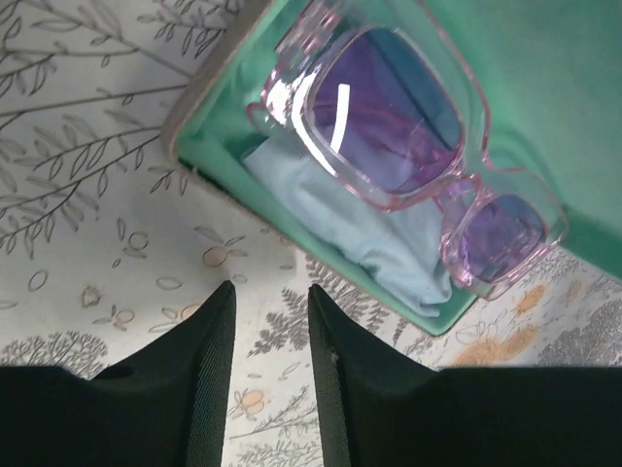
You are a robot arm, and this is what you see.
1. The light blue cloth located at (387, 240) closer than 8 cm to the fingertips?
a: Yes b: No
a: Yes
